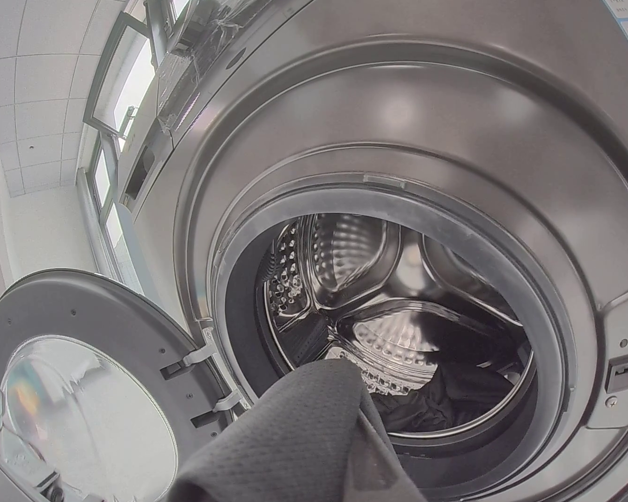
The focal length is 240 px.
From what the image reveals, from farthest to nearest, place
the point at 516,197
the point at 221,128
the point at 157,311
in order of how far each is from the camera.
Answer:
the point at 157,311 → the point at 221,128 → the point at 516,197

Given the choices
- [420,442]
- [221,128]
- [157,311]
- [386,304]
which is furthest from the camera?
[386,304]

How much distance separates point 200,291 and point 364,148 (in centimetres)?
24.2

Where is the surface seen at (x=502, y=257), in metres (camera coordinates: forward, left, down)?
(0.095, -0.088, 0.002)

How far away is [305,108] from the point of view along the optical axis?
5.32 inches

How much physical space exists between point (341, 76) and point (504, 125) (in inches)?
3.35

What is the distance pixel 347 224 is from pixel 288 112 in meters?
0.35

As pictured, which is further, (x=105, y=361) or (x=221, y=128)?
(x=105, y=361)

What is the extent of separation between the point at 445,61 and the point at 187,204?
23.7 cm

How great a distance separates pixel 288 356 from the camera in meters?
0.33

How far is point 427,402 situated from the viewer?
27.4 centimetres

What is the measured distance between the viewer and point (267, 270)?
0.896ft

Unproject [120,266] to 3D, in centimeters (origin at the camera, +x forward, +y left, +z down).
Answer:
(268.5, 253.9, 17.2)

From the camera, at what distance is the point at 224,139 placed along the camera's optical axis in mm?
176

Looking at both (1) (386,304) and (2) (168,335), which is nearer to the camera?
(2) (168,335)

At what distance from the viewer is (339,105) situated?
0.406 ft

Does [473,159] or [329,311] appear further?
[329,311]

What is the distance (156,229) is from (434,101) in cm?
32.4

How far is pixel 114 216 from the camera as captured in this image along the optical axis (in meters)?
2.44

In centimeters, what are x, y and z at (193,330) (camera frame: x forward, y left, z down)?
(30.3, 16.7, 10.8)

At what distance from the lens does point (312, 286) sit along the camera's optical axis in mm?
564

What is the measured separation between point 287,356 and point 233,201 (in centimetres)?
23.7

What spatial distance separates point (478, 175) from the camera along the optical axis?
0.321 feet
